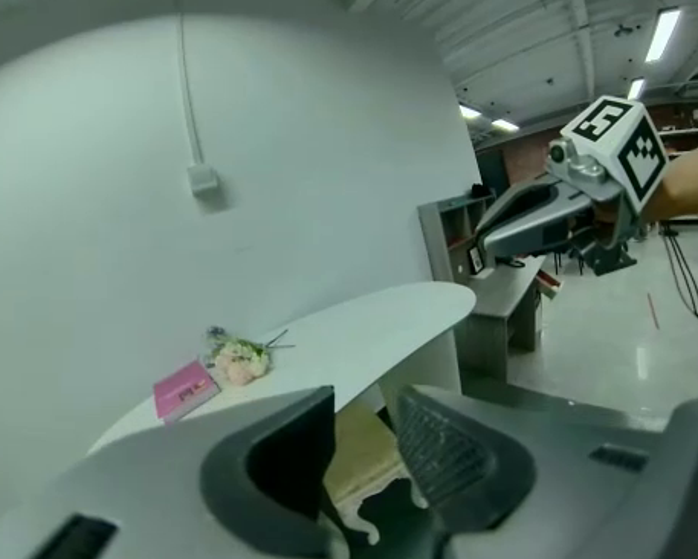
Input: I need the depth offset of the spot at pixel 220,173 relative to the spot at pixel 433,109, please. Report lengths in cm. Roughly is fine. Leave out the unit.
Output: -64
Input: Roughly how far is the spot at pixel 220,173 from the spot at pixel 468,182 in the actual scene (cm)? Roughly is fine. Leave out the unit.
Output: 166
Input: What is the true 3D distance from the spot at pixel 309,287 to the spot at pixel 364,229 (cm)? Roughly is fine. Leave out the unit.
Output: 37
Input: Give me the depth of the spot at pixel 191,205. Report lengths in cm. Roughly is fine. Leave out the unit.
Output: 66
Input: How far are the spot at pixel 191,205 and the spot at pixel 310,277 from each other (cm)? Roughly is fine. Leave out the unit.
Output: 49
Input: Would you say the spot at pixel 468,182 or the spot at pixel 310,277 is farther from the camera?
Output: spot at pixel 468,182
